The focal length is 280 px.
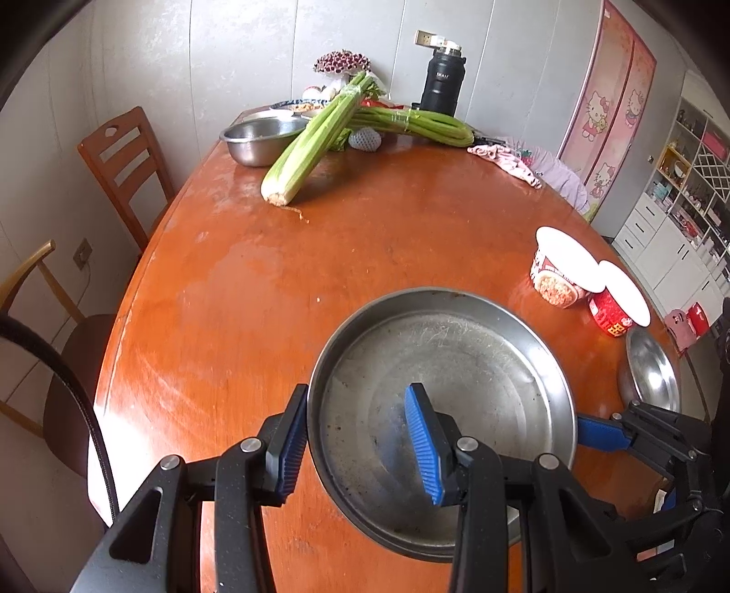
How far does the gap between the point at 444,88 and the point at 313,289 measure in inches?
27.55

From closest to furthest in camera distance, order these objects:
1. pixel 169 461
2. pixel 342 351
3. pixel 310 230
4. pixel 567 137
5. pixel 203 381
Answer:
pixel 169 461 < pixel 342 351 < pixel 203 381 < pixel 310 230 < pixel 567 137

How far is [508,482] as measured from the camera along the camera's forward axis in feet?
0.21

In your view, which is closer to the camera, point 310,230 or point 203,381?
point 203,381

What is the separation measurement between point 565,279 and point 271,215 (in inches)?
13.94

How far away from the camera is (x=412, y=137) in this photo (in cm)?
59.2

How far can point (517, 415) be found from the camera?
0.409 feet

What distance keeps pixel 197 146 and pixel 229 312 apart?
107.7cm

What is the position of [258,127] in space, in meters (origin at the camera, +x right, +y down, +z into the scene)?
(-0.201, -0.369, 0.424)

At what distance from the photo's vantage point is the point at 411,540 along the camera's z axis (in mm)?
87

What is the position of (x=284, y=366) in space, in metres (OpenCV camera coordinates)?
(-0.060, 0.037, 0.205)

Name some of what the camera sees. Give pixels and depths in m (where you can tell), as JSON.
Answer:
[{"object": "black flask", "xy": [440, 82], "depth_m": 0.522}, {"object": "orange-brown wooden worktop", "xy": [365, 237], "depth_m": 0.308}, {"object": "steel bowl", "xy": [258, 139], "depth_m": 0.344}, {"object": "smaller shiny steel dish", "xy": [653, 374]}]

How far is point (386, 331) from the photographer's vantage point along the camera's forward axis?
0.14 m

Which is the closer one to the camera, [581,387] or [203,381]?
[203,381]

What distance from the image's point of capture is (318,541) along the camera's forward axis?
0.13m

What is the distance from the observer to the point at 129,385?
17.2cm

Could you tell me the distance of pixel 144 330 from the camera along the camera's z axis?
0.21m

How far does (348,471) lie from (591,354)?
1.004ft
